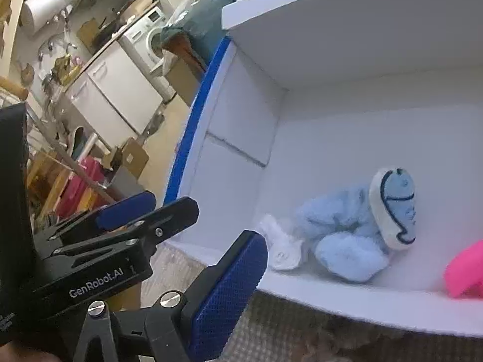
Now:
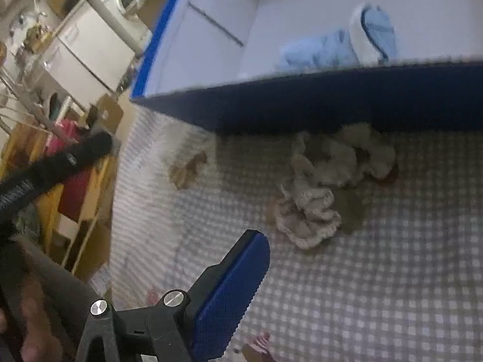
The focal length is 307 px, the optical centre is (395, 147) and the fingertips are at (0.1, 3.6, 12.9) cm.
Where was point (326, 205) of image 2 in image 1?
out of view
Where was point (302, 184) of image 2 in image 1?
[326, 351]
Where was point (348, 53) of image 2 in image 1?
[369, 217]
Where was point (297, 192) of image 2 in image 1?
[321, 358]
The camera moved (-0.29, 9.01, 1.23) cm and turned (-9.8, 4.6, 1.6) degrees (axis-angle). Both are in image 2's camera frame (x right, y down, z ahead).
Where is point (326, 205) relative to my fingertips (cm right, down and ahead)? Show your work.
In image 1: out of view, so can't triangulate
Depth ≈ 17.4 cm
Right of the camera ≈ -4.1 cm
Down from the camera ≈ 3.4 cm
Offset = (right, down, depth) - fingertips = (-4.1, 3.4, 17.4) - (0.1, 3.6, 12.9) = (-4.2, -0.2, 4.5) cm
Would the fingertips close on that exact spot? no
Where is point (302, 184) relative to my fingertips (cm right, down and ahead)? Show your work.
In image 1: (326, 351)
Lens distortion: too large to triangulate
Depth ≈ 18.3 cm
Right of the camera ≈ -5.7 cm
Down from the camera ≈ 2.3 cm
Offset = (right, down, depth) - fingertips = (-5.7, 2.3, 18.3) - (0.1, 3.6, 12.9) = (-5.8, -1.3, 5.4) cm
Would the fingertips close on that exact spot? no
